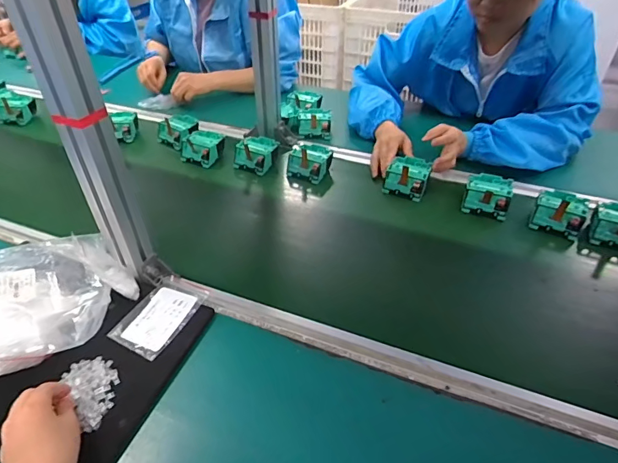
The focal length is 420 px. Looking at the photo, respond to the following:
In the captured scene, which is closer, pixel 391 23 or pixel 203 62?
pixel 203 62

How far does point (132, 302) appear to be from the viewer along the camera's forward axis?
558 millimetres

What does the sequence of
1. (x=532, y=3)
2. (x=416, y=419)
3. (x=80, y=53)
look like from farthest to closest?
(x=532, y=3)
(x=416, y=419)
(x=80, y=53)

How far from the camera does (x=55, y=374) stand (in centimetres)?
48.6

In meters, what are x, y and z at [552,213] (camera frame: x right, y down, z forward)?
(0.385, -0.029, 0.668)

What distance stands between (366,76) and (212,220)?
20.45 inches

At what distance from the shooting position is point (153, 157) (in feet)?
2.900

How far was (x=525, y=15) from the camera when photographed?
0.793 metres

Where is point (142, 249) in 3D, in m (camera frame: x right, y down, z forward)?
(-0.233, 0.025, 0.576)

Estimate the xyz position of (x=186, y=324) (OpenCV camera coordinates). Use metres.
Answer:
(-0.159, 0.121, 0.536)

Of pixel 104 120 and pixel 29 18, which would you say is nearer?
pixel 29 18

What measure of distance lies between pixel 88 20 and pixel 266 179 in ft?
3.226

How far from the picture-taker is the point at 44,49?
38.8 cm

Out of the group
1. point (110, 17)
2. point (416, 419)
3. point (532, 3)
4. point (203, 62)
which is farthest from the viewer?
point (110, 17)

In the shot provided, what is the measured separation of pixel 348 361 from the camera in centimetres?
50.4

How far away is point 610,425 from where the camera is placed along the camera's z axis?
0.452 metres

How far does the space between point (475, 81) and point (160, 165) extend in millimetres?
683

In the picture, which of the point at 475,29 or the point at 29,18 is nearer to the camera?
the point at 29,18

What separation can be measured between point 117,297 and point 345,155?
0.517 meters

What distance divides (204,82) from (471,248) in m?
0.752

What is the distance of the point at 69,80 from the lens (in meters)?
0.412

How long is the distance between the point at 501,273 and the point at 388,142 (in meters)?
0.327

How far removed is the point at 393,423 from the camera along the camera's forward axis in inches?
17.89
